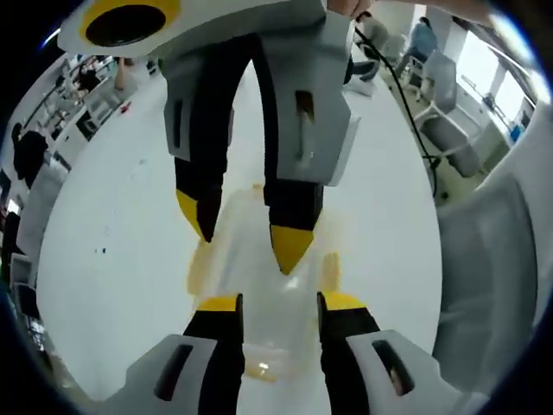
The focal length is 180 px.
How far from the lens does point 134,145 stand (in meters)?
0.35

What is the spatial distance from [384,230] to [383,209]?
0.112 feet

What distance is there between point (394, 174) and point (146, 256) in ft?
1.43

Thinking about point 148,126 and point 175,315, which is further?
point 148,126

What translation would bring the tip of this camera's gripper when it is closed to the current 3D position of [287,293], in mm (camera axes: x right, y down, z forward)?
(10, 50, 78)

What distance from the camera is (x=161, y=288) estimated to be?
200 millimetres

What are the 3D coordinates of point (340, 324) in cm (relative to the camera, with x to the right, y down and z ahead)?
(2.6, 5.2, 6.8)

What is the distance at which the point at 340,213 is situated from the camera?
0.25 m

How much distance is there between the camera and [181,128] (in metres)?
0.08

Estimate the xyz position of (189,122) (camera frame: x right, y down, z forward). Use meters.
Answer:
(-0.046, -0.044, 0.077)

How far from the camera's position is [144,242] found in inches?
9.07

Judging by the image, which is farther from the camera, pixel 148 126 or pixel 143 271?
pixel 148 126

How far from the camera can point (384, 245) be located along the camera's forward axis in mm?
224

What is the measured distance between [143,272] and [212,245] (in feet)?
0.41

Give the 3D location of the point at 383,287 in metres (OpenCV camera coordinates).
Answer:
(0.134, 0.103, 0.198)

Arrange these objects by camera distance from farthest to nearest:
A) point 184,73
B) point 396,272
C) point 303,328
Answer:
point 396,272 → point 303,328 → point 184,73

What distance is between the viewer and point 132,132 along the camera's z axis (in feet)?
1.25

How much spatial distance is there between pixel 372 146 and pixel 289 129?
12.59 inches

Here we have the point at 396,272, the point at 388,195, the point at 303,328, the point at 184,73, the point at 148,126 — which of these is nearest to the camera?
the point at 184,73

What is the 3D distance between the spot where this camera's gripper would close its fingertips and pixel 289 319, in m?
0.10

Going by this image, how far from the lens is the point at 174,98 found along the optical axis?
0.239ft

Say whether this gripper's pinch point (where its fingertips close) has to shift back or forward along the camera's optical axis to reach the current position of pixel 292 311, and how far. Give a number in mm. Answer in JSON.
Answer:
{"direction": "forward", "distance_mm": 67}

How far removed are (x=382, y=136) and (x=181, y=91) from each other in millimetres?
385

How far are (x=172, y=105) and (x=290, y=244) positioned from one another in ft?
0.32

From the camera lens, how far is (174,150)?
9.1cm

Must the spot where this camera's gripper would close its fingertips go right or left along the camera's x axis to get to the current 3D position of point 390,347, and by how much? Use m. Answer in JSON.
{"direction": "right", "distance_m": 0.043}

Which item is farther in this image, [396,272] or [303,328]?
[396,272]
